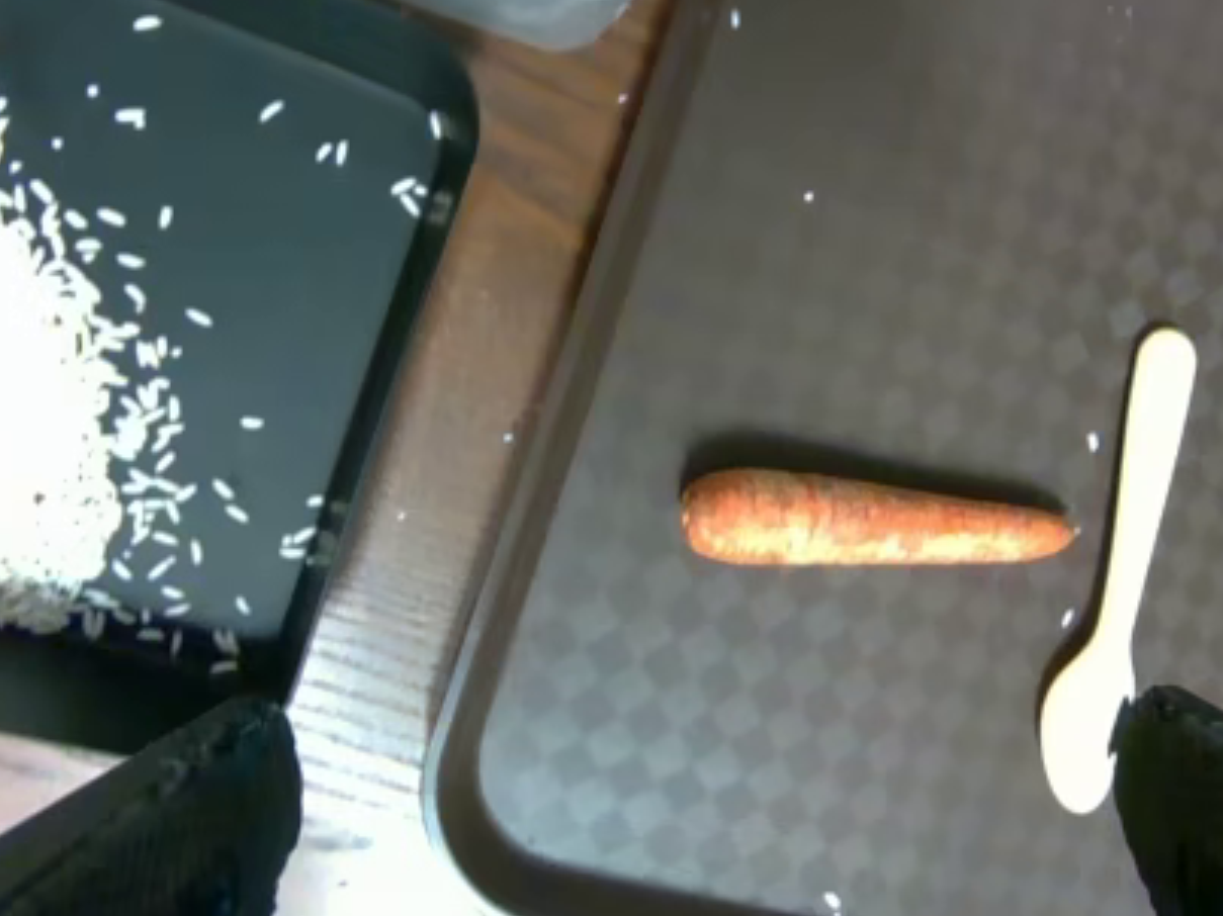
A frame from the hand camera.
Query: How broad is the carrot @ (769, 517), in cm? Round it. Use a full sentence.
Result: The breadth of the carrot @ (769, 517) is about 2 centimetres.
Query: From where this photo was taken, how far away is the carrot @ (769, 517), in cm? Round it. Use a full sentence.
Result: The camera is separated from the carrot @ (769, 517) by 28 centimetres.
